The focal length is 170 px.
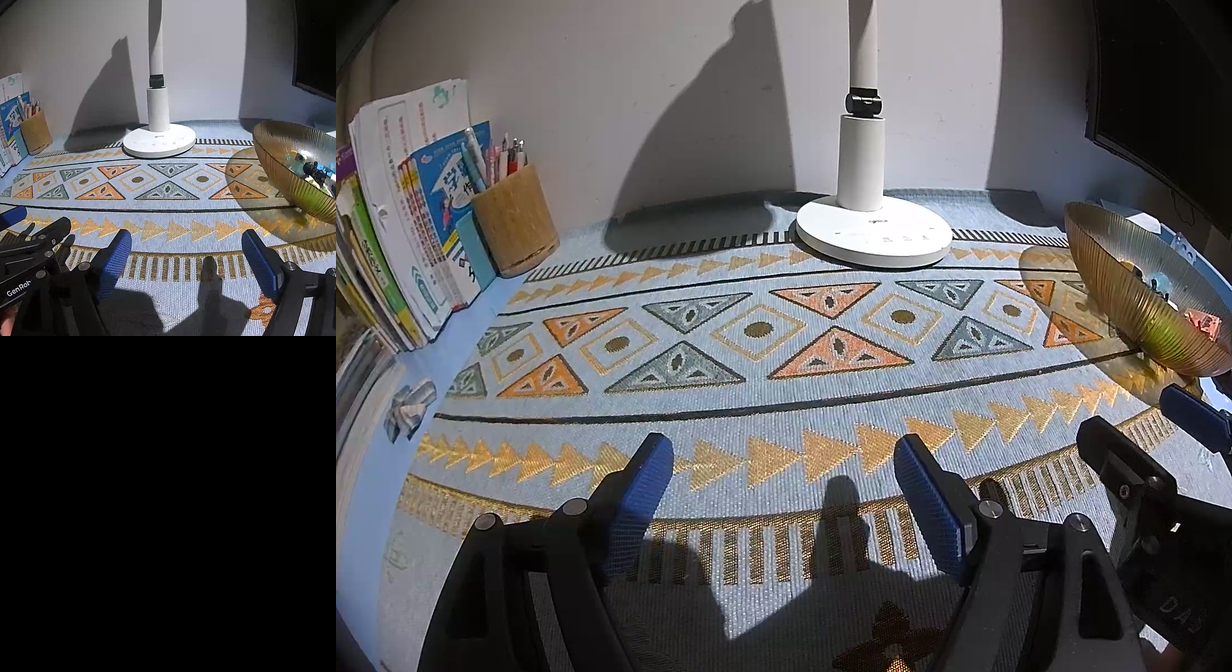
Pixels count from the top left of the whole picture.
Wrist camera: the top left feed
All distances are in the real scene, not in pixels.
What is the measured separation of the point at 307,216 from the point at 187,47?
42.3 cm

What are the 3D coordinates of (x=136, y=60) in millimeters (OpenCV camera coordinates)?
(-87, -274, 359)

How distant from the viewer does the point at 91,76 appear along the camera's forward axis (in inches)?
15.03

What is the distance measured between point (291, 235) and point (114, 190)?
249mm

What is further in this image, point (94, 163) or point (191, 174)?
point (94, 163)

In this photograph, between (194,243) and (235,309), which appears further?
(194,243)

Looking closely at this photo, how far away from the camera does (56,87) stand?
0.390 meters

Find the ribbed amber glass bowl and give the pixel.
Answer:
[279,141]

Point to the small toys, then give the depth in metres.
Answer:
(328, 181), 0.188 metres

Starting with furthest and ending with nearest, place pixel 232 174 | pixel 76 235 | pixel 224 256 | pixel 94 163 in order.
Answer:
pixel 94 163 > pixel 232 174 > pixel 76 235 > pixel 224 256

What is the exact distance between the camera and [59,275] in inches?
2.29

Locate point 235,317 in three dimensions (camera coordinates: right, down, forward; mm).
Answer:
(52, 121, 88)

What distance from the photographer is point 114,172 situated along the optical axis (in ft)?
0.922

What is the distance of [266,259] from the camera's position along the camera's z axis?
0.220 ft

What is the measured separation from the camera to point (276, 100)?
1.220ft

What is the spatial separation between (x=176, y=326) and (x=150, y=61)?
41.4 cm

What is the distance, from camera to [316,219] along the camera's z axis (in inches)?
6.10

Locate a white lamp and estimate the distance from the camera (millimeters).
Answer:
(159,122), 367 millimeters

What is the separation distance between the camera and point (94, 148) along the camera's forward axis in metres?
0.379

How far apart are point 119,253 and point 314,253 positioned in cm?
20.0
